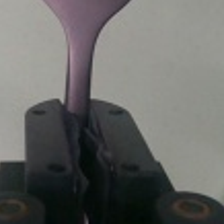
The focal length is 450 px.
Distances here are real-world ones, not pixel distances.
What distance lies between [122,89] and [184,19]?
3.7cm

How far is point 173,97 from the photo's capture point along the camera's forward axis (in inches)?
7.40

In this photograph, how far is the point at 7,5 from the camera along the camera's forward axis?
192 millimetres

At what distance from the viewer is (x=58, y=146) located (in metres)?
0.082

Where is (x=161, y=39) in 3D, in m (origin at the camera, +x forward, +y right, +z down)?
(0.188, 0.019, -0.029)

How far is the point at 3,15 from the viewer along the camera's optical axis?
19.2cm

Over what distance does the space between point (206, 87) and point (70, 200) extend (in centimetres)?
12.2

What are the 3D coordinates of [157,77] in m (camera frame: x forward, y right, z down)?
(0.188, 0.017, -0.014)

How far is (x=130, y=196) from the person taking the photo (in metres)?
0.076

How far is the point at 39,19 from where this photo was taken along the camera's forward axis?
7.53 inches

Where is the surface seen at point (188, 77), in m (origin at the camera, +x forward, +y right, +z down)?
(0.188, 0.029, -0.014)

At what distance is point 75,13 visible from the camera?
9.3 cm

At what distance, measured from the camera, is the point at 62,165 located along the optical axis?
0.078 metres

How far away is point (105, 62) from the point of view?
190mm
